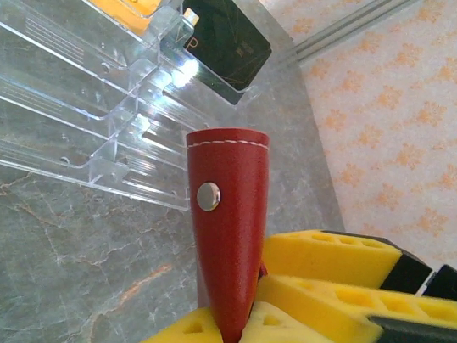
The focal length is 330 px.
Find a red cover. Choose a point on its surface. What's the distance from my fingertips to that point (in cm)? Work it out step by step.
Where the fingertips would meet: at (237, 326), depth: about 9.4 cm
Red cover: at (226, 157), depth: about 7.6 cm
Ahead = object depth - fingertip depth = 7.6 - 9.4 = -1.8 cm
Right of the fingertips: about -0.3 cm
Down from the fingertips: about -4.5 cm
Distance = sqrt(ahead^2 + right^2 + down^2) = sqrt((-1.8)^2 + (-0.3)^2 + (-4.5)^2) = 4.9 cm
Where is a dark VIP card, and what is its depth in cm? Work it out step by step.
Location: (226, 42)
Edge pixels: (201, 60), (245, 16)
Span in the image = sqrt((245 - 201)^2 + (60 - 16)^2) = 62 px
True span: about 4.6 cm
Depth = focal length * true span / span in the image = 330 * 4.6 / 62 = 24.5 cm
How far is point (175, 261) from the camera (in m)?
0.274
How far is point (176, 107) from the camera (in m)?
0.275
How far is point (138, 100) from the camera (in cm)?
26.0
